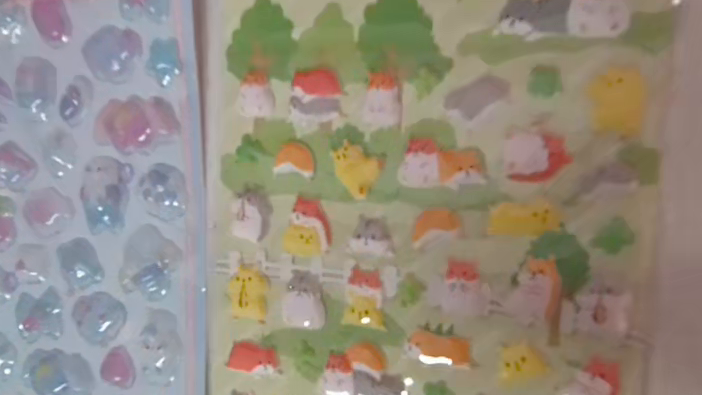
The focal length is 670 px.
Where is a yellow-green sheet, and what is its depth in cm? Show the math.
Location: (443, 249)
Opposite edges: (206, 336), (644, 343)
Span in the image = √((644 - 206)² + (343 - 336)²) = 438 px
Real span ≈ 9.8 cm
Distance from the camera = focal length × real span / span in the image = 670 × 9.8 / 438 = 15.0 cm
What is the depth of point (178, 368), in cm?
16.8
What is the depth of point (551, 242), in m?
0.134
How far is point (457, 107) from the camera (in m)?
0.140
